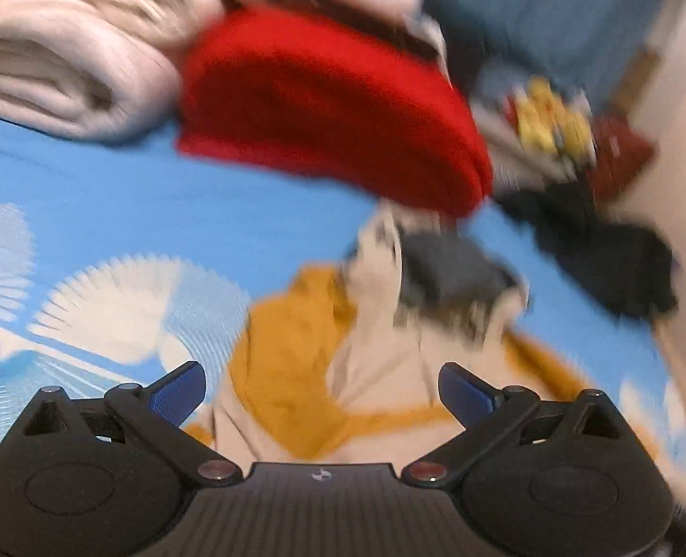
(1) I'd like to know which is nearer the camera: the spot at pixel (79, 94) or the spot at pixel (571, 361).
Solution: the spot at pixel (79, 94)
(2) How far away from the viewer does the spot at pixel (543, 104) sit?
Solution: approx. 111.3 centimetres
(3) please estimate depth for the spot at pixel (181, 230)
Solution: approx. 41.9 centimetres
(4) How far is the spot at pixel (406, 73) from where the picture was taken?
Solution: approx. 52.2 centimetres
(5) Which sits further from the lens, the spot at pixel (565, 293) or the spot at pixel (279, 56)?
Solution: the spot at pixel (565, 293)
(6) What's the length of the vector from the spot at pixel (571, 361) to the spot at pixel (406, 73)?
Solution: approx. 58.4 centimetres
